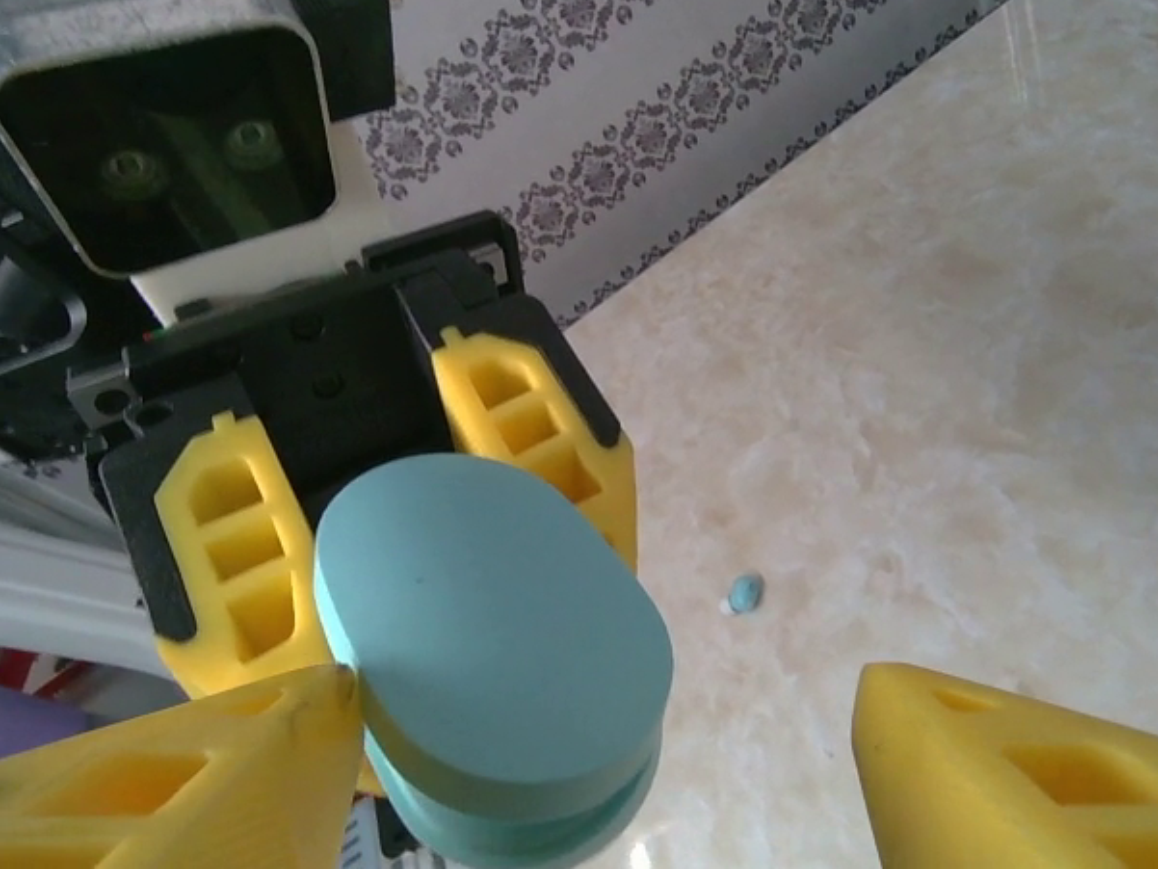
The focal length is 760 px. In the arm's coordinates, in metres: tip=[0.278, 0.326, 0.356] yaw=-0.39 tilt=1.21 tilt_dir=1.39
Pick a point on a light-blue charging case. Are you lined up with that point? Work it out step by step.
Light-blue charging case: at (509, 652)
Going straight down, the gripper lands at: (610, 701)
Gap right in the image ≈ -0.010 m
Gap up in the image ≈ 0.006 m
Image right, in the arm's axes = (cos(yaw), sin(yaw)) = (cos(-0.39), sin(-0.39)) = (0.925, -0.380)
Image up, in the arm's axes = (-sin(yaw), cos(yaw)) = (0.380, 0.925)
Move = gap right · image right + gap up · image up = -0.010 · (0.925, -0.380) + 0.006 · (0.380, 0.925) = (-0.007, 0.009) m
New position = tip + move = (0.278, 0.326) + (-0.007, 0.009) = (0.271, 0.335) m
Distance to move = √((-0.007)² + 0.009²) = 0.011 m
Lined up (within 0.02 m)? 0.011 < 0.02, so yes
